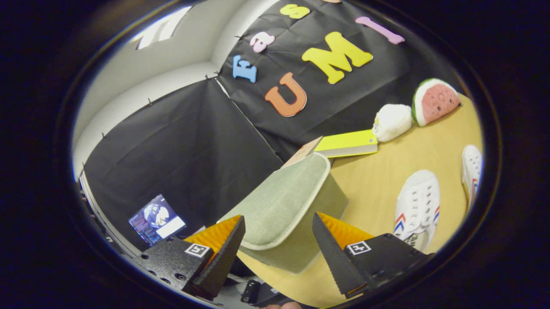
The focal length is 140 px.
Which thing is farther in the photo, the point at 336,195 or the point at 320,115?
the point at 320,115

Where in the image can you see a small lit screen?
[157,219]

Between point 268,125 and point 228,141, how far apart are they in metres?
0.373

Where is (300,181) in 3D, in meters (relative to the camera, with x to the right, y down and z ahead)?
(0.037, 0.047, 0.231)

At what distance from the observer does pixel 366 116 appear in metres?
0.612

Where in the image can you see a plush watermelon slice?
[436, 101]

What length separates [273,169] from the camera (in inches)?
45.90

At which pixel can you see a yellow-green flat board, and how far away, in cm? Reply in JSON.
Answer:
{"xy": [348, 143], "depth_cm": 49.3}

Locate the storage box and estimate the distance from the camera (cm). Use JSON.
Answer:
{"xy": [288, 210], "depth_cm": 19.5}

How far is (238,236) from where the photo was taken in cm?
10.6

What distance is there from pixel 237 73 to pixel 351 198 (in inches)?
53.97

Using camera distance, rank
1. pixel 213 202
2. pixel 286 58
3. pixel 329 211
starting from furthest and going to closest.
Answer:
pixel 213 202
pixel 286 58
pixel 329 211

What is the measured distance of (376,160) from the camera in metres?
0.362

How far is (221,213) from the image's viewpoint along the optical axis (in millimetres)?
955

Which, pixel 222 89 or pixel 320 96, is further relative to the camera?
pixel 222 89

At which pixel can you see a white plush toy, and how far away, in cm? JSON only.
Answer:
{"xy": [392, 122], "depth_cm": 32.3}

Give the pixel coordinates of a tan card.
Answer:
[303, 154]

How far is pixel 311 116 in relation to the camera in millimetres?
835

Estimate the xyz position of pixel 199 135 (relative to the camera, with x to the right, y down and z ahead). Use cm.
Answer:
(-67.5, -21.2, 102.6)

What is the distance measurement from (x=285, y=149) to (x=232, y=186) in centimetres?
54.3

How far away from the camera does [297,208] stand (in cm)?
20.1

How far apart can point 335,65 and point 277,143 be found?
0.825 m

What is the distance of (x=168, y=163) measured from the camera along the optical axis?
33.85 inches
